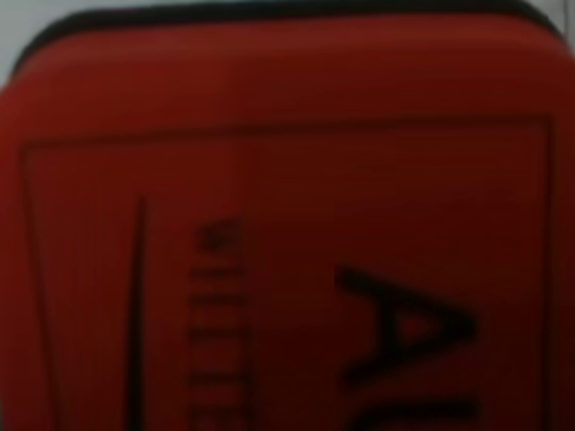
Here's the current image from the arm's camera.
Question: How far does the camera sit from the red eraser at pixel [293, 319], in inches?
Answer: 3.6 inches or so.

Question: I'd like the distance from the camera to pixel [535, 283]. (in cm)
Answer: Maybe 9.0 centimetres.

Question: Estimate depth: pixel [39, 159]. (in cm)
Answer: It's roughly 8.6 centimetres from the lens.

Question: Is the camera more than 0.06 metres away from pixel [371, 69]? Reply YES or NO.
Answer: YES

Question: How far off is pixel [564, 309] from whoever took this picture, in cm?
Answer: It's roughly 9.1 centimetres from the lens.

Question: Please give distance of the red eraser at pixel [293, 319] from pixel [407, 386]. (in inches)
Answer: About 0.4 inches, straight-line.

